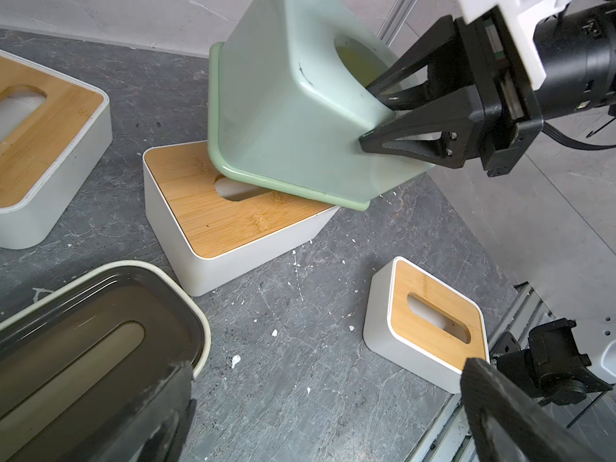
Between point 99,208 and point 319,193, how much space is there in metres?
0.260

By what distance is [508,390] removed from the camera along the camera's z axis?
0.074m

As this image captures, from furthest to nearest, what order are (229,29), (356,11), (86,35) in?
(356,11), (229,29), (86,35)

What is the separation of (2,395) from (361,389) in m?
0.318

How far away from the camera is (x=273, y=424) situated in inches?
11.69

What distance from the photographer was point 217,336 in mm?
318

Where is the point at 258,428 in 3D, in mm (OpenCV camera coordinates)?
(-49, 186, 290)

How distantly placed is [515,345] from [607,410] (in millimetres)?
274

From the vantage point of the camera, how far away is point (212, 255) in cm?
26.1

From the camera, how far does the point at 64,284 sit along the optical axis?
28.8cm

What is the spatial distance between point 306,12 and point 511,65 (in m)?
0.126

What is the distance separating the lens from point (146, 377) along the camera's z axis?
22.1cm

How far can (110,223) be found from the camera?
33.2 cm

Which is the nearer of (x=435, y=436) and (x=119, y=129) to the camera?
(x=435, y=436)

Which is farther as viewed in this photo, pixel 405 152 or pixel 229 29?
pixel 229 29

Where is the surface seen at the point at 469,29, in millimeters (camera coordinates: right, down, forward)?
(99, -115, 158)

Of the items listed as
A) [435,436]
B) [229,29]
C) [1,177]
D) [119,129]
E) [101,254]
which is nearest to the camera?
[1,177]

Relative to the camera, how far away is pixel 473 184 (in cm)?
70.1

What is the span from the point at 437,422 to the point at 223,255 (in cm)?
35.4

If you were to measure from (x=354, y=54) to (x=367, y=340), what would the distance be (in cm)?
32.2

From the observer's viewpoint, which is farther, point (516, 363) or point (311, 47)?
point (516, 363)

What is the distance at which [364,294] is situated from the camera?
430 mm

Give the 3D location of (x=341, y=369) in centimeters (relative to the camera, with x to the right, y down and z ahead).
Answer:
(4.5, 16.4, 35.4)
